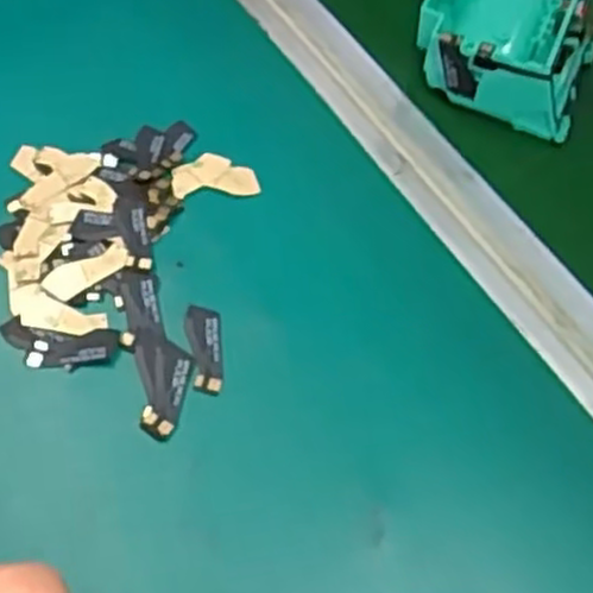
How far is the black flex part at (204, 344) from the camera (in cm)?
33.6
